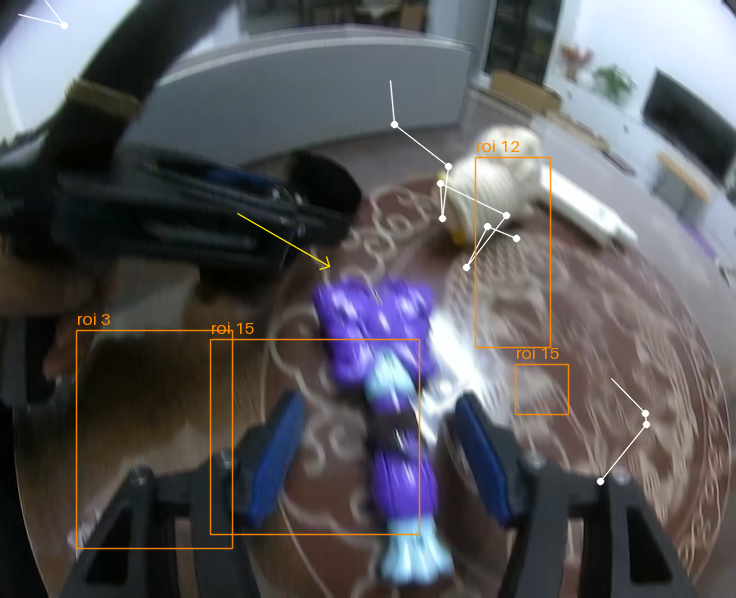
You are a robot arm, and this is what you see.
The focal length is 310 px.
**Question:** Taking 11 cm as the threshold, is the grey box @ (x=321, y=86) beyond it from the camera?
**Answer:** yes

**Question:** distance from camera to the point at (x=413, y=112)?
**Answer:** 21.4 cm

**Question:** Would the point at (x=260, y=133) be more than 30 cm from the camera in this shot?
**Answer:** no

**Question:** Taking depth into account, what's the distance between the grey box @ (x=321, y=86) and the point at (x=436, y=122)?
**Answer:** 11.4 cm

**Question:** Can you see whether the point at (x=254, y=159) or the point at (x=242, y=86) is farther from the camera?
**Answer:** the point at (x=254, y=159)

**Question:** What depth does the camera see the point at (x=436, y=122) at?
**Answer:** 23.4 cm

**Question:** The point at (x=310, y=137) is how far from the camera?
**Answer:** 18.8 cm

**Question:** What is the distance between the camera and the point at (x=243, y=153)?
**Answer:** 16.8 cm

